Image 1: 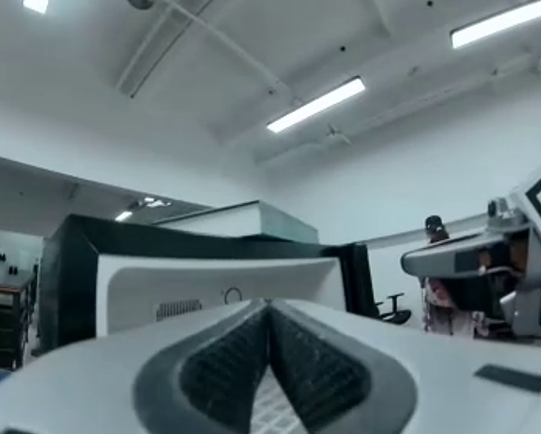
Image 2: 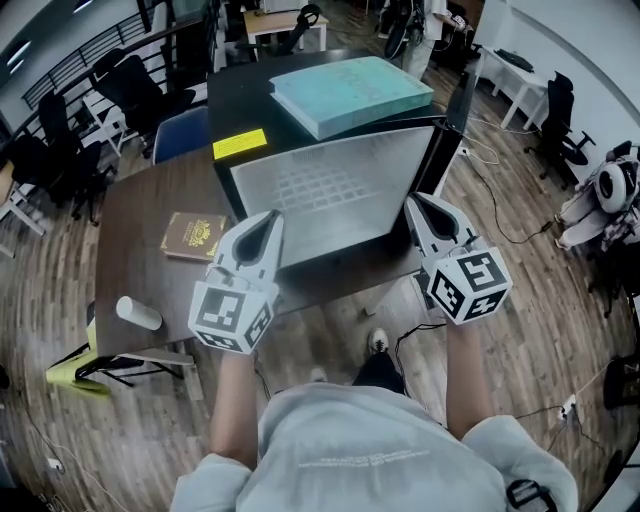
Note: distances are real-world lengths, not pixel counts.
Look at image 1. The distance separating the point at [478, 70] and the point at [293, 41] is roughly 8 ft.
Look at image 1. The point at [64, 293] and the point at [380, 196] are 11 ft apart.
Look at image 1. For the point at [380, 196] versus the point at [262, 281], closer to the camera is the point at [262, 281].
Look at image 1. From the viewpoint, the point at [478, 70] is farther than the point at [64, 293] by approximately 6 ft.
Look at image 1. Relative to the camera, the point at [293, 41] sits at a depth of 6 ft.
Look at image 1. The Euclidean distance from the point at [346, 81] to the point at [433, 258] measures 8 ft.
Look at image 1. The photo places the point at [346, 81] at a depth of 7 ft.
